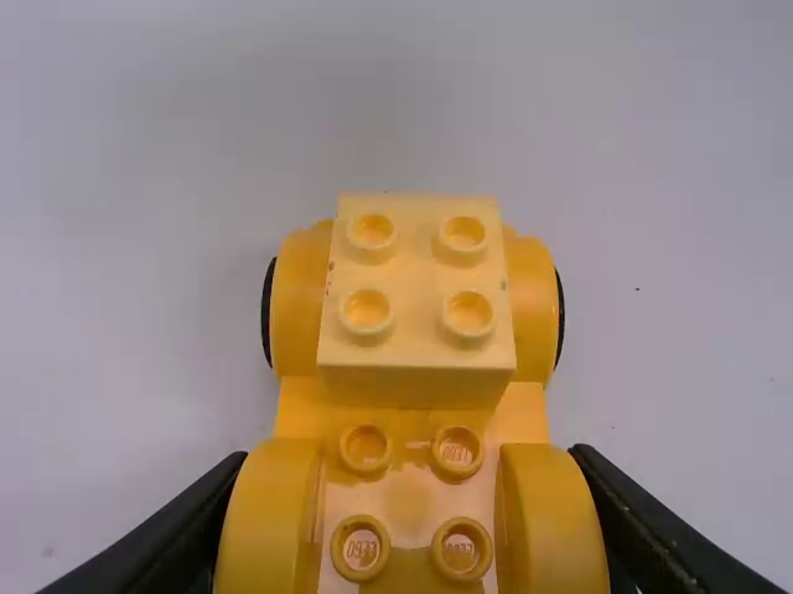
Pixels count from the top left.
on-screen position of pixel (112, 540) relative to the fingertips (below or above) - Below.
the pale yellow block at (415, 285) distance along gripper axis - 0.006 meters.
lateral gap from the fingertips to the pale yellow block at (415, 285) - 0.001 meters right.
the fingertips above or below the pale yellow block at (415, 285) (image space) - Below.
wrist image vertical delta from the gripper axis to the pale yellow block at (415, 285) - 0.038 meters up.
